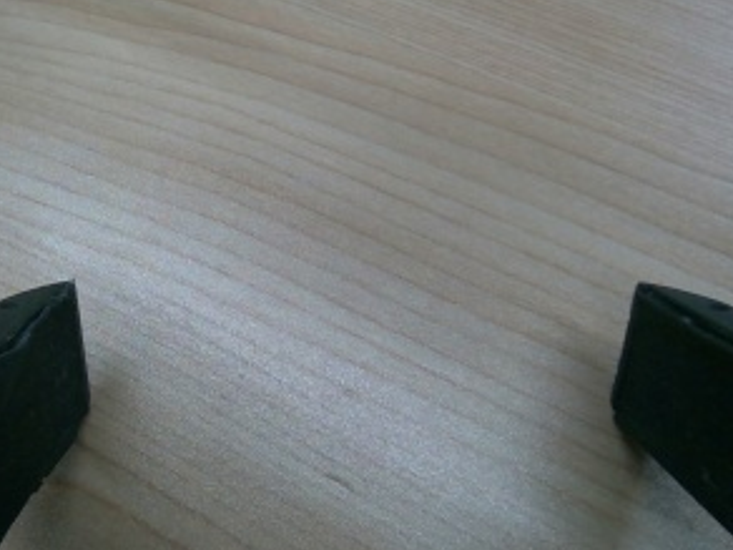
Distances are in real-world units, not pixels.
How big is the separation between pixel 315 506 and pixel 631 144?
102 mm

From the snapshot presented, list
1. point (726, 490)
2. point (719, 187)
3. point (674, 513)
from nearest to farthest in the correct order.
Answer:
point (726, 490)
point (674, 513)
point (719, 187)

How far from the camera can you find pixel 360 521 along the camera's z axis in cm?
8.8

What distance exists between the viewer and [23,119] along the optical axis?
0.116m

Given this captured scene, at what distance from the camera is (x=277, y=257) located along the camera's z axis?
0.352 feet

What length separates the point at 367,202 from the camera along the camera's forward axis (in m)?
0.115

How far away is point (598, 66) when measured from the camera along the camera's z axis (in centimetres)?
13.8

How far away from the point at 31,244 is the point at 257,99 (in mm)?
59

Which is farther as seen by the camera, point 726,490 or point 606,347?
point 606,347

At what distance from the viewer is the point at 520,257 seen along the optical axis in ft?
0.369

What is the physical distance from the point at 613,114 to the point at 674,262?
3.8 cm

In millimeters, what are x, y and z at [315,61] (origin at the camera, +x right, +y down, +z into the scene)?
(-13, -52, 132)

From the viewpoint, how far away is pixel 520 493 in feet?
0.305

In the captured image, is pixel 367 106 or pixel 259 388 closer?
pixel 259 388

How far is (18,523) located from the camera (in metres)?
0.082

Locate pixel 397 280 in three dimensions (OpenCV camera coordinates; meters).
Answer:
(0.006, 0.001, 0.108)

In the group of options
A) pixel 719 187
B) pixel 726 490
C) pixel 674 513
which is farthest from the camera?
pixel 719 187

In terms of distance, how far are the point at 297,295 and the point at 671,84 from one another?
0.340 feet

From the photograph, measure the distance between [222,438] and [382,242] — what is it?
48 mm

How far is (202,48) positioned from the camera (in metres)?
0.130

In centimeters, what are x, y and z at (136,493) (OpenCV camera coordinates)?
(-3.8, 3.6, 8.6)
